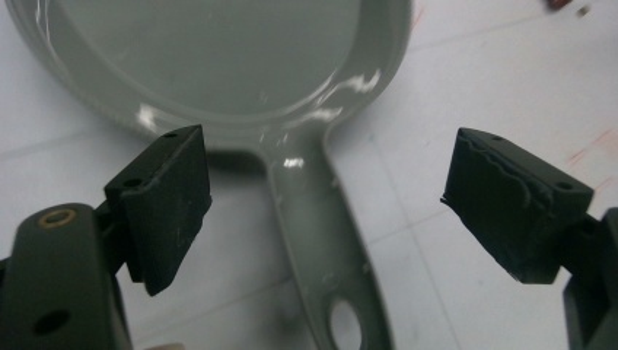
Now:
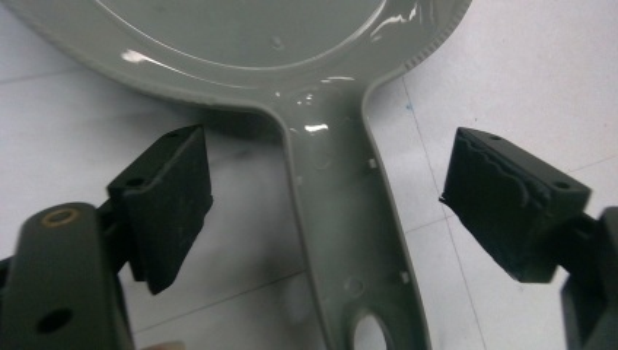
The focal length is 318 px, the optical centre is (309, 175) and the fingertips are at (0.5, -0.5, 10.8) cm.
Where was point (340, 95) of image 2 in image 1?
[311, 133]
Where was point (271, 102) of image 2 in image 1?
[258, 143]
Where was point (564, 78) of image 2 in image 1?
[500, 105]
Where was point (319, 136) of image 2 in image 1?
[295, 166]
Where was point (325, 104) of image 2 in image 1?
[299, 141]
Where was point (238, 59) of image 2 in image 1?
[230, 111]
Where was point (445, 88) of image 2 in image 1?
[400, 120]
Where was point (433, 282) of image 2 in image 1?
[403, 281]
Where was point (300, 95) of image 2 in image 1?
[280, 135]
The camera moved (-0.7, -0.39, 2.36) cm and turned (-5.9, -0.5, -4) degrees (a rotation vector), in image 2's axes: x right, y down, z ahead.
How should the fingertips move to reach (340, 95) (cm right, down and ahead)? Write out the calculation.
Same point in image 1: (311, 133)
Lens distortion: small
Without the rotation = (311, 133) rotated by (5.9, 0.5, 4) degrees = (318, 99)
Disparity in x = 318 − 340 = -22 px
Pixels from centre = 318 − 309 = 9 px
Depth = (focal length × move right − pixels from centre × move ahead) ÷ disparity = (318 × (-0.7) − 9 × 2.36) ÷ (-22) = (-222.6 − 21.24) ÷ (-22) = -243.84 ÷ (-22) = 11.1 cm
Right of the camera = (x − centre x) × depth ÷ focal length = (340 − 309) × 11.1 ÷ 318 = 1.1 cm
Down from the camera = (y − centre y) × depth ÷ focal length = (95 − 175) × 11.1 ÷ 318 = -2.8 cm
From the fingertips = (right, down, depth) − fingertips = (1.1, -2.8, 11.1) − (0.5, -0.5, 10.8) = (0.6, -2.3, 0.3) cm
Between the fingers? no
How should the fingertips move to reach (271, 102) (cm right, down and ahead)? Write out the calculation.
Same point in image 1: (258, 143)
Lens distortion: small
Without the rotation = (258, 143) rotated by (5.9, 0.5, 4) degrees = (264, 106)
Disparity in x = 264 − 271 = -7 px, too small to triangulate
Depth ≈ 10.3 cm
Right of the camera = (x − centre x) × depth ÷ focal length = (271 − 309) × 10.3 ÷ 318 = -1.2 cm
Down from the camera = (y − centre y) × depth ÷ focal length = (102 − 175) × 10.3 ÷ 318 = -2.4 cm
From the fingertips = (right, down, depth) − fingertips = (-1.2, -2.4, 10.3) − (0.5, -0.5, 10.8) = (-1.7, -1.9, -0.5) cm
Between the fingers? no
